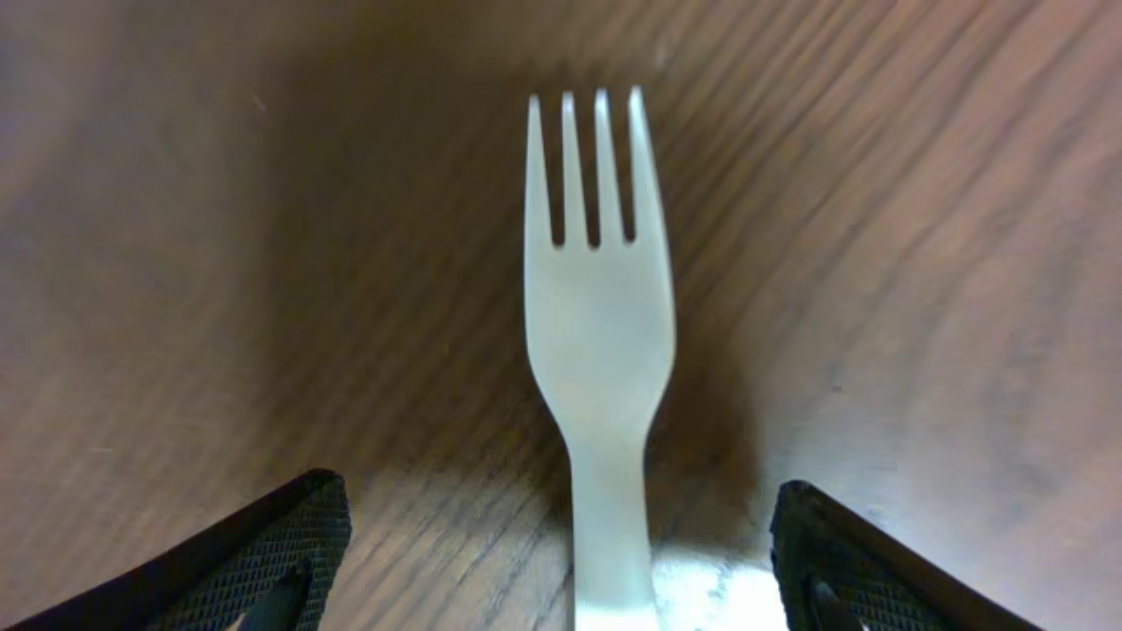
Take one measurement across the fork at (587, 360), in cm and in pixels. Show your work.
Actual size ≈ 2.4 cm
Edge pixels: (532, 362), (672, 357)
Size in pixels = √((672 - 532)² + (362 - 357)²) = 140 px
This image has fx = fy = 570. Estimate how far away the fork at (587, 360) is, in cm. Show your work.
Distance = focal length × actual size / size in pixels = 570 × 2.4 / 140 = 9.8 cm
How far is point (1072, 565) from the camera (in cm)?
9.9
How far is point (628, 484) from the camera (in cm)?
9.6
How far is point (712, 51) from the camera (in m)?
0.10
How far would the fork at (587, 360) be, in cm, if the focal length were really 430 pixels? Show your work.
Distance = focal length × actual size / size in pixels = 430 × 2.4 / 140 = 7.4 cm
